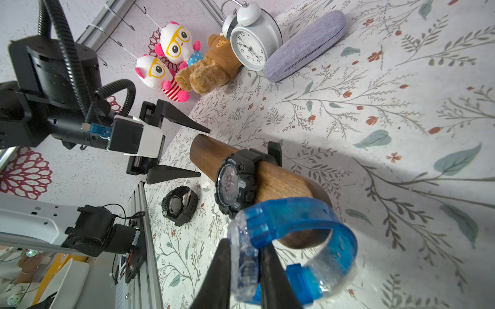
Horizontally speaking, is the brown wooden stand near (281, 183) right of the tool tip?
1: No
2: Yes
2

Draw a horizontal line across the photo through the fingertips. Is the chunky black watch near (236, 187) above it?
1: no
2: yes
2

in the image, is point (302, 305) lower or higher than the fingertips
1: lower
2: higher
1

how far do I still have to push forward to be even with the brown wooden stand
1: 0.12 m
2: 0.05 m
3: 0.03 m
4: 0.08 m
2

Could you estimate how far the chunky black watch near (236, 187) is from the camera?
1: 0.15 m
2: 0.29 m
1

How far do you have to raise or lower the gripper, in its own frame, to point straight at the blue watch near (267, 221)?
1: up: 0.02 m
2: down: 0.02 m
1

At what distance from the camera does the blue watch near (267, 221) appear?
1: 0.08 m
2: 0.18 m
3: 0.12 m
1

